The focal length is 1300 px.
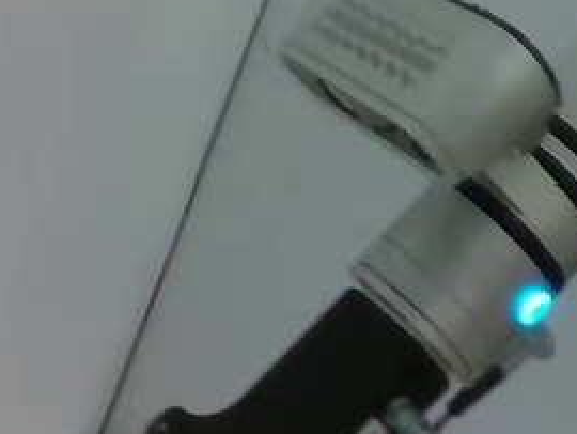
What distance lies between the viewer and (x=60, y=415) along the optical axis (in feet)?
2.854

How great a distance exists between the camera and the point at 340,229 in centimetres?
86.6

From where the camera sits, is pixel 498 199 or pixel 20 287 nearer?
pixel 498 199

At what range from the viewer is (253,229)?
88.7cm

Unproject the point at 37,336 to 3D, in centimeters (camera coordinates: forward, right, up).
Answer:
(80.2, -15.0, -7.1)

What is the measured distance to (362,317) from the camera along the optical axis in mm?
449

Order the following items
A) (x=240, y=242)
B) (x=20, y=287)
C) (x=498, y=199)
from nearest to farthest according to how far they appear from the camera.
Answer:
(x=498, y=199) < (x=20, y=287) < (x=240, y=242)

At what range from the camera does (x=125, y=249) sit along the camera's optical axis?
0.851m

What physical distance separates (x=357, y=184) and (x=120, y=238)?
158mm

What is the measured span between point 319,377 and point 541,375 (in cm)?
40.7

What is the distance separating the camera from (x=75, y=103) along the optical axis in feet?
2.419

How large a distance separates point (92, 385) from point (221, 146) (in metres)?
0.181

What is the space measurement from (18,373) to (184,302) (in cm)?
13.9

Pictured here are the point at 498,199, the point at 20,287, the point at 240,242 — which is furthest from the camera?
the point at 240,242

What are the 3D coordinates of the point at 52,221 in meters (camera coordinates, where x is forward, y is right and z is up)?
(0.765, -0.135, -0.002)

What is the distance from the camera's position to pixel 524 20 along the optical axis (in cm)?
82.9

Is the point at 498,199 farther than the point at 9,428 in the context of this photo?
No

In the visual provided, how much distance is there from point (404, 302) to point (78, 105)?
0.348 meters

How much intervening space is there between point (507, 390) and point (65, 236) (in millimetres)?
292

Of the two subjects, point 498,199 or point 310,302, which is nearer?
point 498,199

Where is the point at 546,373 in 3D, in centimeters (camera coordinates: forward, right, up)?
(82.1, 16.3, -9.9)

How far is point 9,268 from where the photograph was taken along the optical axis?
0.747 meters

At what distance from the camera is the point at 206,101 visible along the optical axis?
867 mm
